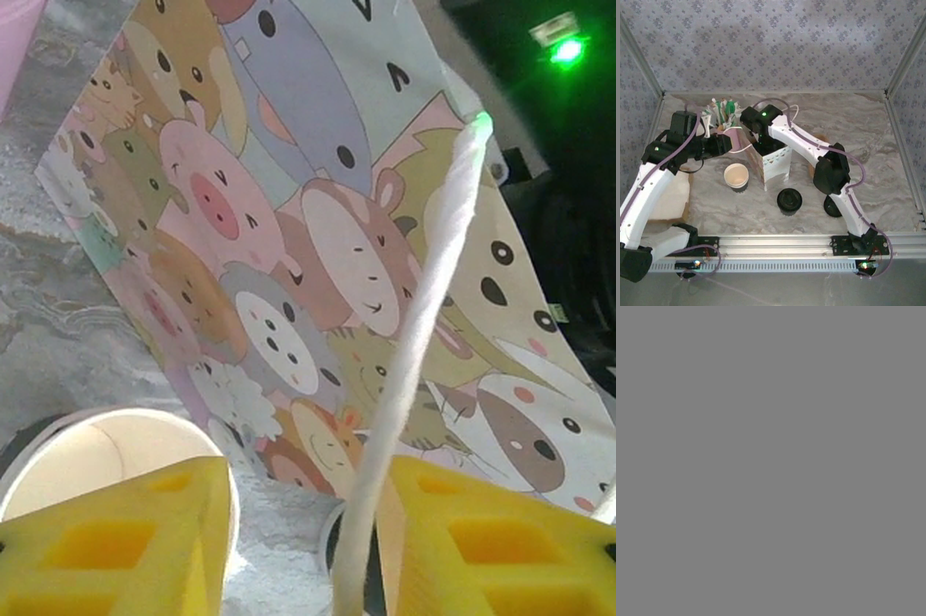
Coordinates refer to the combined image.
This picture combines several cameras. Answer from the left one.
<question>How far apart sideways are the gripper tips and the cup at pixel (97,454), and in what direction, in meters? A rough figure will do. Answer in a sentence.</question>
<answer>The lateral shift required before the jaws line up with the cup at pixel (97,454) is 0.11 m left.</answer>
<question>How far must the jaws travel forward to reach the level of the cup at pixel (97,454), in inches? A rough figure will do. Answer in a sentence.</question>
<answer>Depth-wise, along the approach, the cup at pixel (97,454) lies in front of the fingers by 6 in.</answer>
